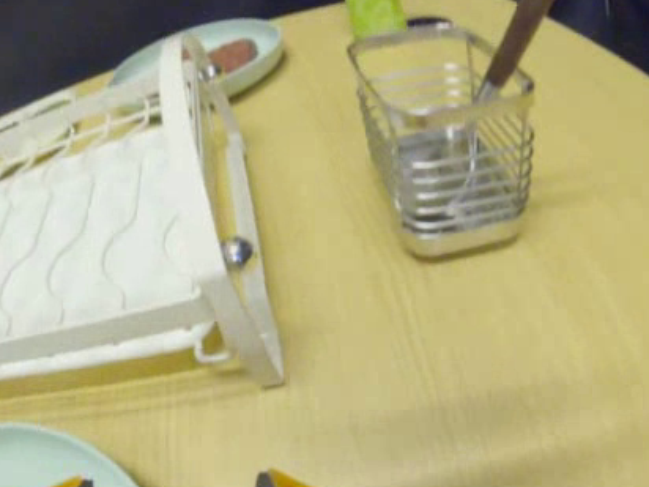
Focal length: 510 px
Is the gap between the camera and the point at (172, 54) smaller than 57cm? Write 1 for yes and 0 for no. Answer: 1
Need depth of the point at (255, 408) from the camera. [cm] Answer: That's 22.6cm.
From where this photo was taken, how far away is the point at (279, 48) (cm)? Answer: Roughly 50.0cm.
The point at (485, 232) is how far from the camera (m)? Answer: Close to 0.269m.
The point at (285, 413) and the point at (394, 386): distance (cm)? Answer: My estimate is 5.2cm.
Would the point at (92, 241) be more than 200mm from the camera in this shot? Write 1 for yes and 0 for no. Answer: 1
